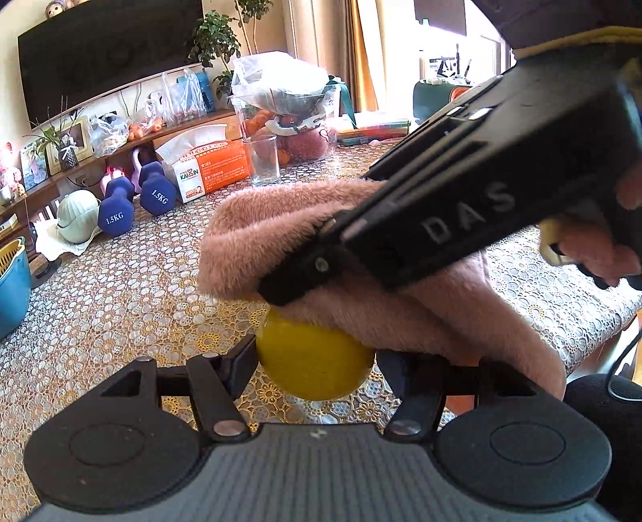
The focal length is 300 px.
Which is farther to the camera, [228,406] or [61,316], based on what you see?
[61,316]

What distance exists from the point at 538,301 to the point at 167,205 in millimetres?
497

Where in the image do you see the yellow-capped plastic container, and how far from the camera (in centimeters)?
[313,361], 11.6 centimeters

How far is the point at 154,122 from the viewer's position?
1329 mm

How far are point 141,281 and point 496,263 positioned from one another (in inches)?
14.81

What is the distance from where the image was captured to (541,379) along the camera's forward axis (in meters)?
0.073

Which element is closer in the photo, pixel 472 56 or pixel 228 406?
pixel 228 406

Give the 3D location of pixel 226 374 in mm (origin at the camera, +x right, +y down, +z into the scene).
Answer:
(-31, 37, 96)

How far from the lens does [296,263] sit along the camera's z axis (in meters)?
0.100

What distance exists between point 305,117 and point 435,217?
50.9 cm

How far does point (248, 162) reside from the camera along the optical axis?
0.442 meters

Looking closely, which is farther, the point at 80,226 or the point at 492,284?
the point at 80,226

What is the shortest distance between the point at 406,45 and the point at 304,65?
1.355m

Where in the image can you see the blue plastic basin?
(14, 289)

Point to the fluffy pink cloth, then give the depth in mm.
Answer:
[289, 225], 102 mm

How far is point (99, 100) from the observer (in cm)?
120.4

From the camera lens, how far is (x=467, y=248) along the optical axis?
0.060 metres

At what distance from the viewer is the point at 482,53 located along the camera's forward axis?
175.4 cm

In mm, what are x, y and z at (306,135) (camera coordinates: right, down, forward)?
(-20, -239, 507)

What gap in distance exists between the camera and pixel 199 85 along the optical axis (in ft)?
4.484
